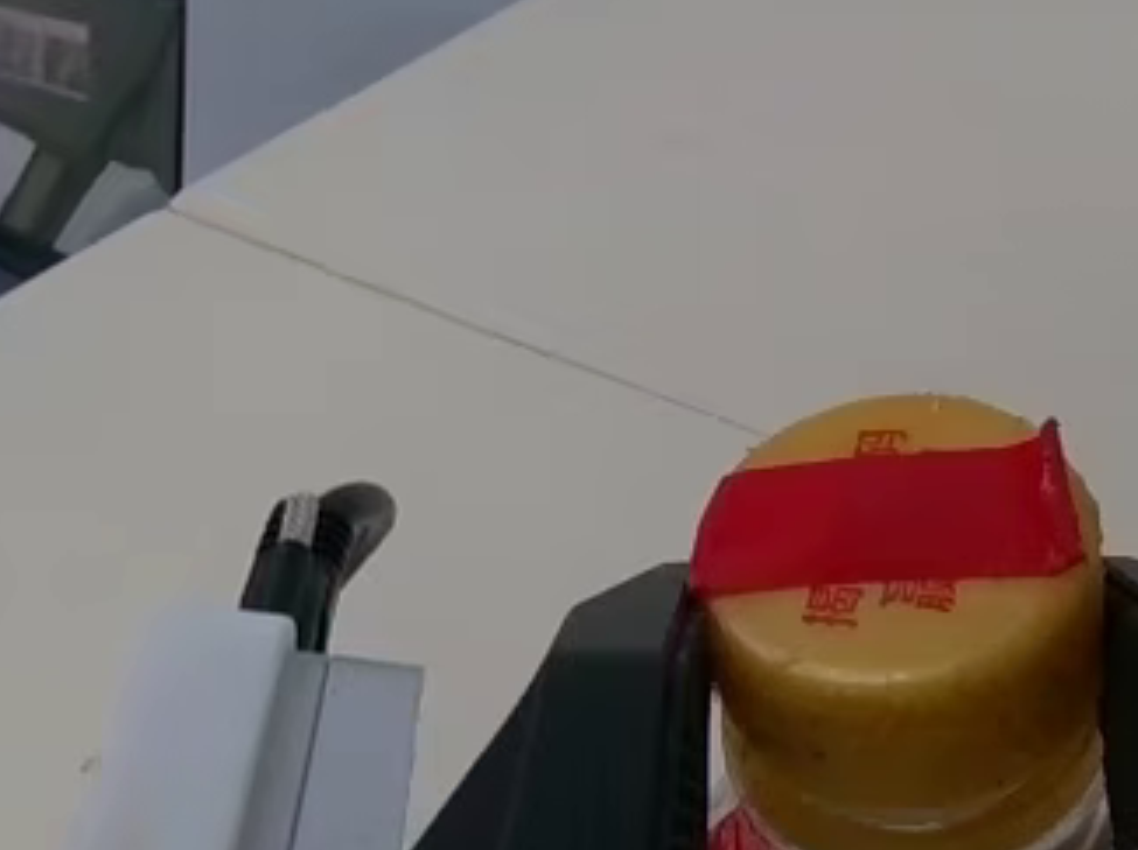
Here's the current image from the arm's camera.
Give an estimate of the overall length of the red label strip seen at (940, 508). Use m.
0.026 m
